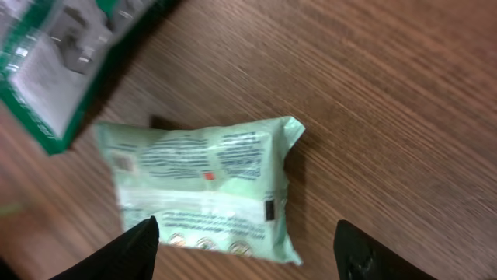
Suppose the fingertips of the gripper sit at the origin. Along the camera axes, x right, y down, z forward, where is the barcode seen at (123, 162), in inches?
(-2.8, -0.8, 2.0)
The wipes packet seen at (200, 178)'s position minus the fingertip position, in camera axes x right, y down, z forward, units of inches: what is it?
(-0.9, -0.6, 1.5)
